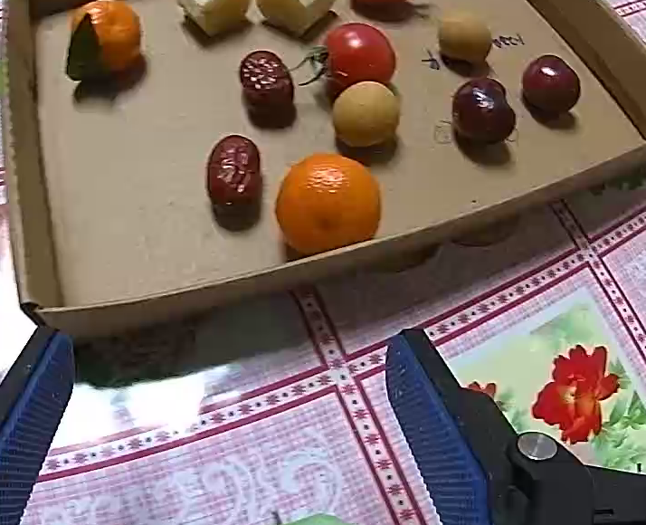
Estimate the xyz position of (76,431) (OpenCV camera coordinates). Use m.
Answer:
(-0.078, 0.057, 0.163)

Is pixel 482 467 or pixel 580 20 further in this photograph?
pixel 580 20

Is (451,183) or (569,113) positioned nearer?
(451,183)

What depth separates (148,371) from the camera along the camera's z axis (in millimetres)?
178

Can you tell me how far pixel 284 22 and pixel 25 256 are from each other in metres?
0.17

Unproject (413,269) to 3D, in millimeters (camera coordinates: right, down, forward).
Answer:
(35, 3, 210)

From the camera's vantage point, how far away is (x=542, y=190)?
18.9cm

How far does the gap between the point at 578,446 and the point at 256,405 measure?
0.388ft

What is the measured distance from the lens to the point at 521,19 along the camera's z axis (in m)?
0.29

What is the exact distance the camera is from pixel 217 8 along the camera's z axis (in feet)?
0.78

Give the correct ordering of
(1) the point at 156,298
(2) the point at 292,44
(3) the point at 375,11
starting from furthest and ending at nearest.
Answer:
(3) the point at 375,11, (2) the point at 292,44, (1) the point at 156,298

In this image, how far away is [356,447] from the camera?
0.577 ft

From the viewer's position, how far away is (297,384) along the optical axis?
7.25 inches

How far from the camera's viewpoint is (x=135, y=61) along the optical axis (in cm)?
24.0

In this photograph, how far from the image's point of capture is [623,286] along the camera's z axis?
0.22 m

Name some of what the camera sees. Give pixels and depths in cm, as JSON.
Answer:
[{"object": "smooth round orange", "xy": [327, 204], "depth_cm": 17.7}]

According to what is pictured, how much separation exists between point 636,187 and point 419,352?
20.5 cm

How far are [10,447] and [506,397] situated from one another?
6.42 inches
